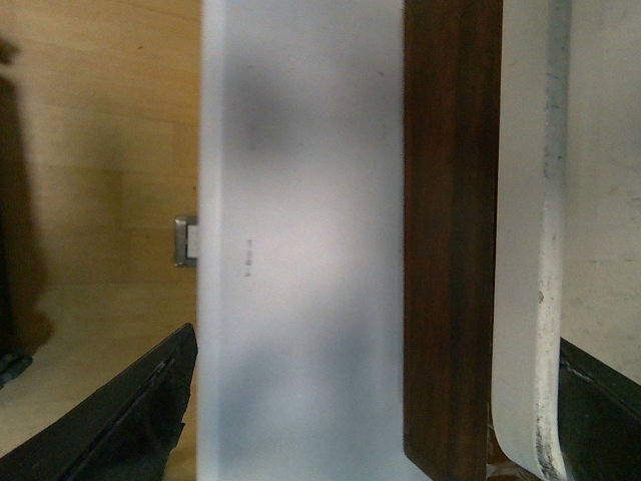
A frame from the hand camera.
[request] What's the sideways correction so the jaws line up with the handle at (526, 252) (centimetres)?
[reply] right by 3.7 centimetres
